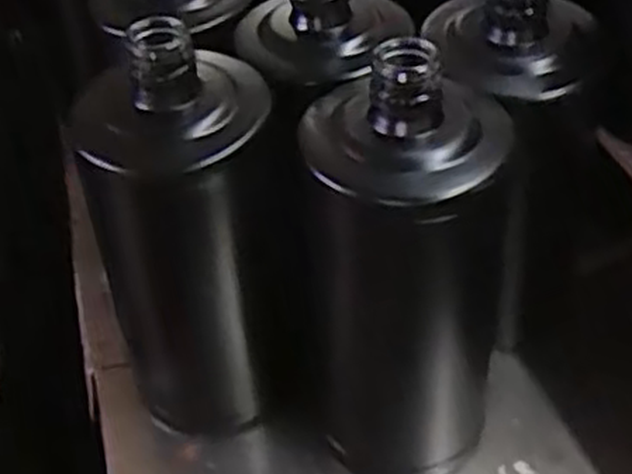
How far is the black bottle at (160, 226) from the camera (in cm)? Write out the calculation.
Opposite edges: (166, 15), (181, 432)
Physical size: about 18.4 cm
Size in pixels = sqrt((181 - 166)^2 + (432 - 15)^2) = 417 px
Focal length: about 890 px
Depth = focal length * physical size / size in pixels = 890 * 18.4 / 417 = 39.3 cm
